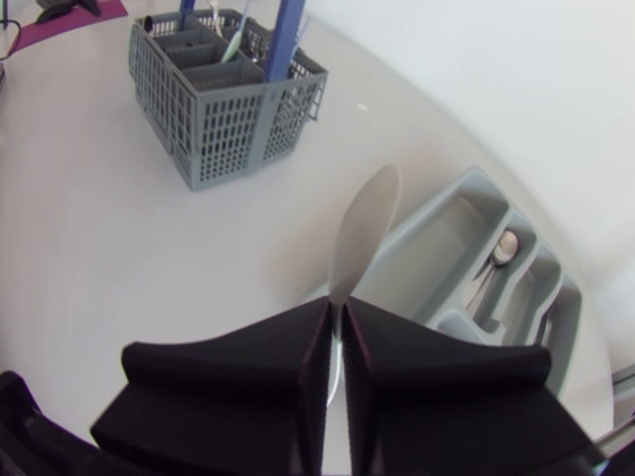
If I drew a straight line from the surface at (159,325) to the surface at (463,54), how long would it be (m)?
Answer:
0.750
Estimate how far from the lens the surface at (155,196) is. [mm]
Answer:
272
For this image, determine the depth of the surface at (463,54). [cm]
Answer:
54.0
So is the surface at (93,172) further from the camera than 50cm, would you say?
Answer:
No.
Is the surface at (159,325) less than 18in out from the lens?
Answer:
Yes.
